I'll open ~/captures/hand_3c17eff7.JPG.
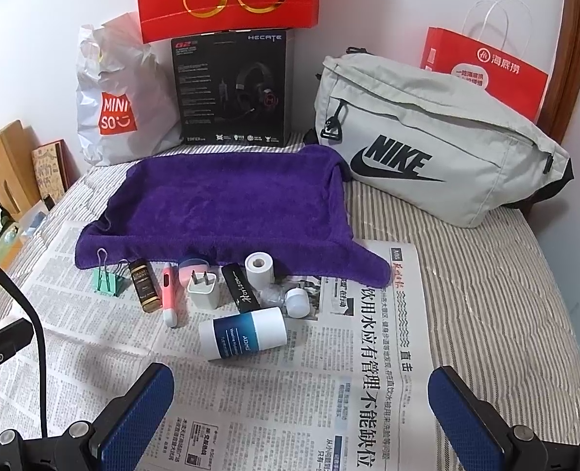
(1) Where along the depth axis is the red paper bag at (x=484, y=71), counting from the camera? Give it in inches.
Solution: About 15.0 inches
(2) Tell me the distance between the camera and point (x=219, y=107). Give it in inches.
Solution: About 20.5 inches
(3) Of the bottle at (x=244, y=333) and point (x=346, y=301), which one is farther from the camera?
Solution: Point (x=346, y=301)
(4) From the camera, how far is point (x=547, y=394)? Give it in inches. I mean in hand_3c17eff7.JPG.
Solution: About 8.0 inches
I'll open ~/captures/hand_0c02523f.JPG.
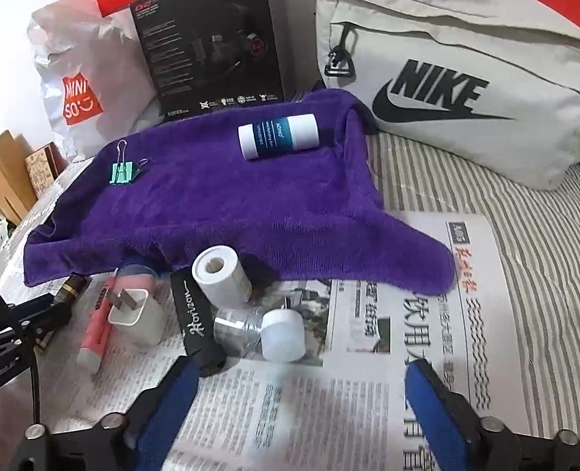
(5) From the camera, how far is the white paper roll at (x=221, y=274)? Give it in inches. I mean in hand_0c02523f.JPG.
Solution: About 6.5 inches
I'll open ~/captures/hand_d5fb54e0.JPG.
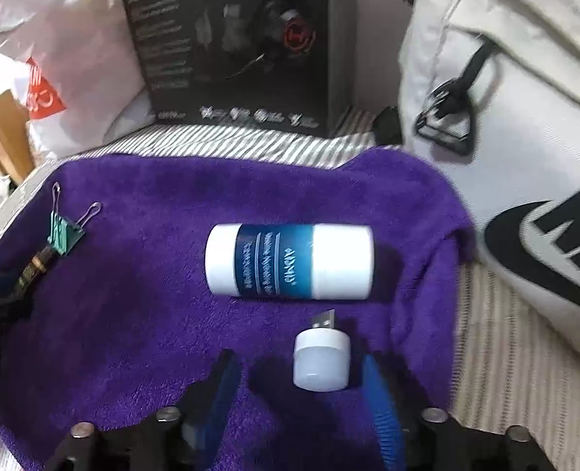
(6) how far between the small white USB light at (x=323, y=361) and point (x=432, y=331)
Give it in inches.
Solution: About 1.8 inches
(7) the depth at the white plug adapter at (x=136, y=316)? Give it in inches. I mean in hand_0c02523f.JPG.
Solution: About 6.1 inches
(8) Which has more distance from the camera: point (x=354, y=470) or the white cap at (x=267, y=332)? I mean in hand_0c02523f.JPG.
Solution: The white cap at (x=267, y=332)
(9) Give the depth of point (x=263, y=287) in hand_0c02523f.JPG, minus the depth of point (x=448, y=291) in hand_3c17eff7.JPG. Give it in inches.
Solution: -4.8 inches
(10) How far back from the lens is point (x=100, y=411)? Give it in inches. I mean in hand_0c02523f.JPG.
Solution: About 5.3 inches
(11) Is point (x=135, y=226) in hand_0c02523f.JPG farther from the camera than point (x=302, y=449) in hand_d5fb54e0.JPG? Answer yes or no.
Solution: Yes
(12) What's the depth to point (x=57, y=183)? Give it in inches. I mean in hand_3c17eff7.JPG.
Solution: About 28.9 inches
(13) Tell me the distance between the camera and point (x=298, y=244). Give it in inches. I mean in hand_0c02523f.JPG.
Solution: About 6.9 inches
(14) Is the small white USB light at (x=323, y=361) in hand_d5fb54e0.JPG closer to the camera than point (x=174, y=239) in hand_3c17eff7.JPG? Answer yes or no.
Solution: Yes
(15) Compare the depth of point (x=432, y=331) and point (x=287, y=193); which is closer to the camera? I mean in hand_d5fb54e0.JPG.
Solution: Point (x=432, y=331)
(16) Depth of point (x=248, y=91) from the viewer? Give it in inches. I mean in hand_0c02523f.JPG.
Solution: About 16.2 inches
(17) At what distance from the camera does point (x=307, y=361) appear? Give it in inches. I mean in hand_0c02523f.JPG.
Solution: About 5.9 inches
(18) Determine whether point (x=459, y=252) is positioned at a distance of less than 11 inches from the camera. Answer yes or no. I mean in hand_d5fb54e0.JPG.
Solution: Yes
